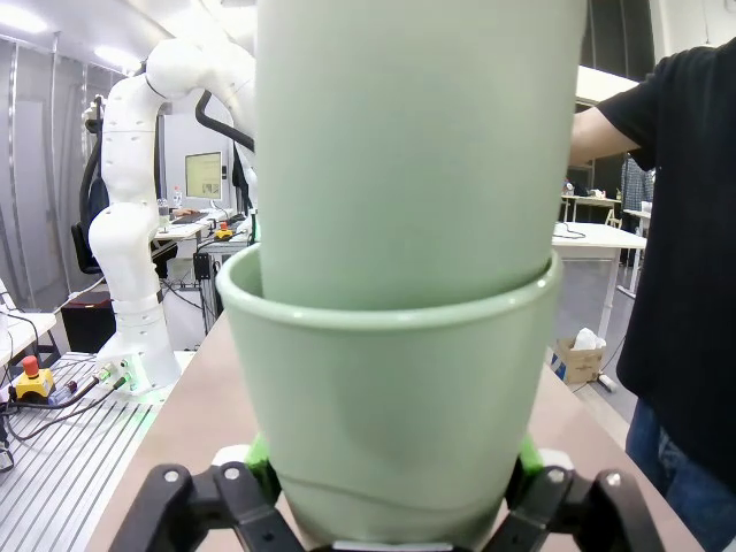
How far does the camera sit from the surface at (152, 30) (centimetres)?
293.0 centimetres or so.

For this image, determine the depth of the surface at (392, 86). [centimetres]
Its depth is about 5.5 centimetres.

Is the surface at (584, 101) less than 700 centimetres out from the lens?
Yes.

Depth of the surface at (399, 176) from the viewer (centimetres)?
Approximately 6.0 centimetres.

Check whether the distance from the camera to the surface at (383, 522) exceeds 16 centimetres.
No.

